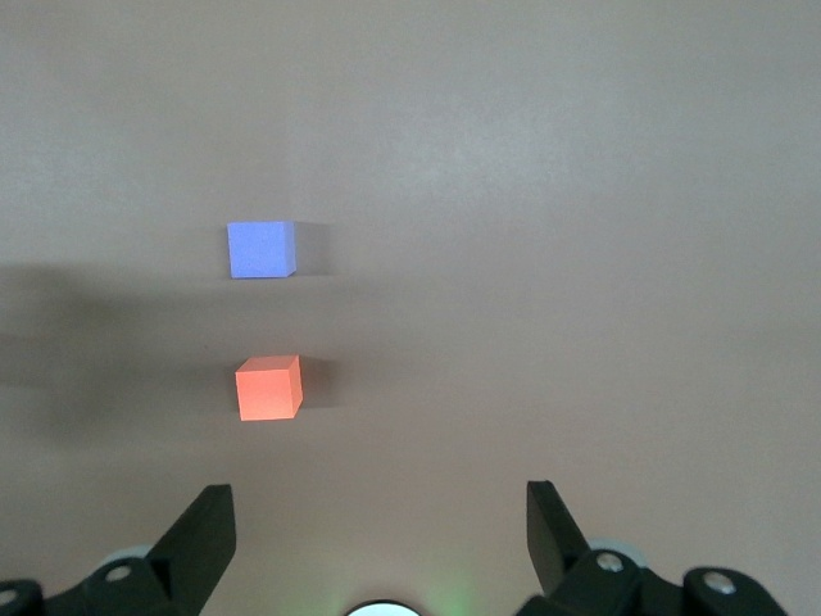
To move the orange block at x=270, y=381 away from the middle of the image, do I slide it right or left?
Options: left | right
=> left
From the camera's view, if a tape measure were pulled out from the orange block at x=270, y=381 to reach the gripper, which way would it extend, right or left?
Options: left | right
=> right
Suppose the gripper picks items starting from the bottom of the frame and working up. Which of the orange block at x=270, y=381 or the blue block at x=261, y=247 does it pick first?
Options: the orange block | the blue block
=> the orange block
